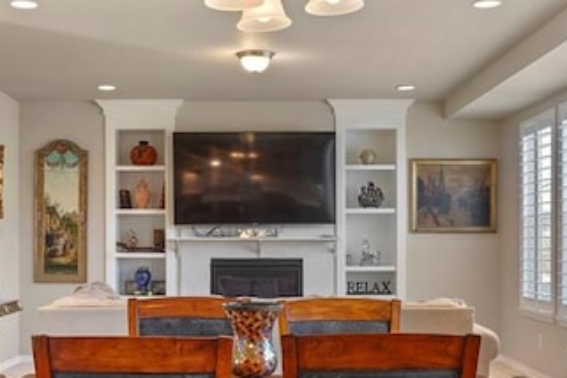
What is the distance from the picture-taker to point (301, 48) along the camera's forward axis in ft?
19.7

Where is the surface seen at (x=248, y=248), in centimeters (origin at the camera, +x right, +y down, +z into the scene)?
(-37, 61, 811)

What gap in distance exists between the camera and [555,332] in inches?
263

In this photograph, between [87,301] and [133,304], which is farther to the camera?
[87,301]

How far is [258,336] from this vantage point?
2.29 metres

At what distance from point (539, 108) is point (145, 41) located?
3651 mm

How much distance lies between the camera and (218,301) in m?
3.04

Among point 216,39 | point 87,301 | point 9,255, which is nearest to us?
point 87,301

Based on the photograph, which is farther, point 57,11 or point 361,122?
point 361,122

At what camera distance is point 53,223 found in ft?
26.5

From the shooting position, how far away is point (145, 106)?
8.15m

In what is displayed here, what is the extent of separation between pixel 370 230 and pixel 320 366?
6.75 m

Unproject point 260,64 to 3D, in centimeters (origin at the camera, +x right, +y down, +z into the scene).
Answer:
(-17, -89, 576)

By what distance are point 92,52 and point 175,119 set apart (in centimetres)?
221

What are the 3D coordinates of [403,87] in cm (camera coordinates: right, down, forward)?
(114, -95, 760)

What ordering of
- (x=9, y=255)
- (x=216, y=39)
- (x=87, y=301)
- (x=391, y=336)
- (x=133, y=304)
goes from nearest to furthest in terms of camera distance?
(x=391, y=336) < (x=133, y=304) < (x=87, y=301) < (x=216, y=39) < (x=9, y=255)

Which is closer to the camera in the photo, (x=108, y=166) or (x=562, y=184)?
(x=562, y=184)

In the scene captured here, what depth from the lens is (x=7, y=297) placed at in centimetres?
768

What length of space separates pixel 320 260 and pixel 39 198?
2961 mm

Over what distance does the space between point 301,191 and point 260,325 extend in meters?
5.72

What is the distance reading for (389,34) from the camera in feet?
18.4

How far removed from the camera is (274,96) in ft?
26.4

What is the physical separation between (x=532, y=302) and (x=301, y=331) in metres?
4.91
